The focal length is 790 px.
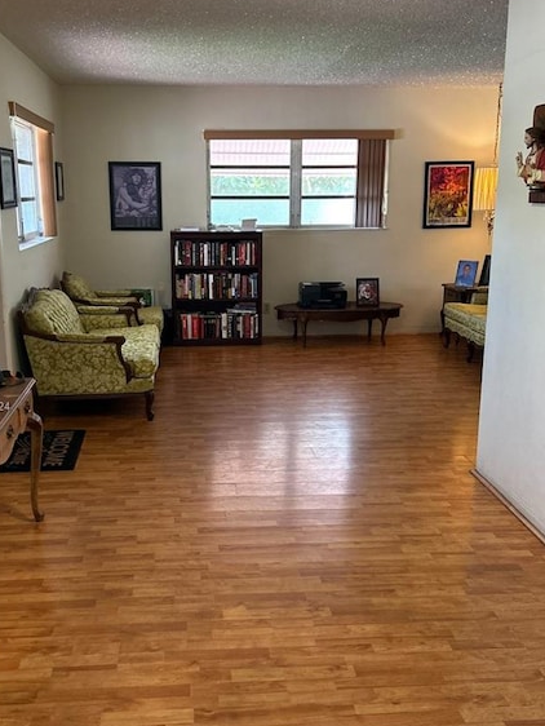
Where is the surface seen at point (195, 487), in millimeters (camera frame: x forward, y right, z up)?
(3986, -393, -638)

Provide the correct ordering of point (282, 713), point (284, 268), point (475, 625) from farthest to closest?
point (284, 268) → point (475, 625) → point (282, 713)

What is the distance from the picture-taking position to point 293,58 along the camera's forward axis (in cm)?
612

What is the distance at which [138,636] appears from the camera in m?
2.60

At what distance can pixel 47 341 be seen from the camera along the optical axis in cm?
520

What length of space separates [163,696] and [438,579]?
124 cm

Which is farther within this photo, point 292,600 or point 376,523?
point 376,523

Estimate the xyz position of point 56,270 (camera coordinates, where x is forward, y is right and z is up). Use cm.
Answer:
(727, -199, 85)

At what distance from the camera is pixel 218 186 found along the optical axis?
8.30 metres

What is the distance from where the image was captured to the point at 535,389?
3.55 metres

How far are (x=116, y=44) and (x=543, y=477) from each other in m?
4.10

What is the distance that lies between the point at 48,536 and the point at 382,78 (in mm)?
5405

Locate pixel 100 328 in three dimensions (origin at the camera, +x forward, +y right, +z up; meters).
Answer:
(6.61, -1.45, 0.28)

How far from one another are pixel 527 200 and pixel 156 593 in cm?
236

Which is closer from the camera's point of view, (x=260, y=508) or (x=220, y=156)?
(x=260, y=508)

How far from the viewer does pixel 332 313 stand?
8.03 m

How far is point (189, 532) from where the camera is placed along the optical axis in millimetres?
3436

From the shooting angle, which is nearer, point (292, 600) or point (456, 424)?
point (292, 600)

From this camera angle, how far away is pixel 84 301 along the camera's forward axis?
23.0 ft

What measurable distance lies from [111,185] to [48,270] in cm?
162

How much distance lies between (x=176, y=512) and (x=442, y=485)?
1397mm

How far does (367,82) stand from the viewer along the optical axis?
7.49 metres

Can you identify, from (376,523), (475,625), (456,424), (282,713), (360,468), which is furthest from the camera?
(456,424)
